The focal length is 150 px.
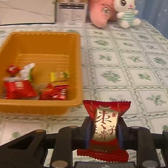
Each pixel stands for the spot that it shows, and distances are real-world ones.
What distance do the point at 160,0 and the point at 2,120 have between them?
3.324 ft

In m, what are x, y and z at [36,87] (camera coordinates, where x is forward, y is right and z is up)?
(0.343, -0.110, -0.007)

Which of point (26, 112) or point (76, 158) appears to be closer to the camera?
point (76, 158)

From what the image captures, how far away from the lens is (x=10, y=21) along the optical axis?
60.4cm

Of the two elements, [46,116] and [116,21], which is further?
[116,21]

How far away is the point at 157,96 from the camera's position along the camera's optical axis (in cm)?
36.5

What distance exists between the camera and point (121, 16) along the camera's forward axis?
630 mm

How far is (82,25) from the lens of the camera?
64.6cm

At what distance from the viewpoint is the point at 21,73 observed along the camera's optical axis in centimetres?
36.3

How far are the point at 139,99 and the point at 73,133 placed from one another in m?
0.292

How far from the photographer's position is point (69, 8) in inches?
24.46

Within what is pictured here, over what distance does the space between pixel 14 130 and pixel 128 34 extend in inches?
21.98

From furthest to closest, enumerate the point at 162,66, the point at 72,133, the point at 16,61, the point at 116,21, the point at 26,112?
the point at 116,21 → the point at 162,66 → the point at 16,61 → the point at 26,112 → the point at 72,133

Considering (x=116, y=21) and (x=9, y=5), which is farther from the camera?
(x=116, y=21)

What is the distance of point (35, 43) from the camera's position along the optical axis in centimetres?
43.9

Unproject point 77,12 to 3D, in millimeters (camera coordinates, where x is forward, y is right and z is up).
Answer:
(637, -35, 317)

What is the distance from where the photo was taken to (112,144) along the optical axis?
0.441 ft

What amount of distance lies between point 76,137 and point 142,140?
0.042m

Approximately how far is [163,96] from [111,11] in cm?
47.7

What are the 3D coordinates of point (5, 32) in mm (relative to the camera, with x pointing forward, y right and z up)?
(558, -334, 211)

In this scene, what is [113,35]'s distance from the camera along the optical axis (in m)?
0.591

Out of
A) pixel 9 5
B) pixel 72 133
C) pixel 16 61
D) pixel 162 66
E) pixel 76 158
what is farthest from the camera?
pixel 9 5

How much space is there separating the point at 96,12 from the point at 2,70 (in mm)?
473
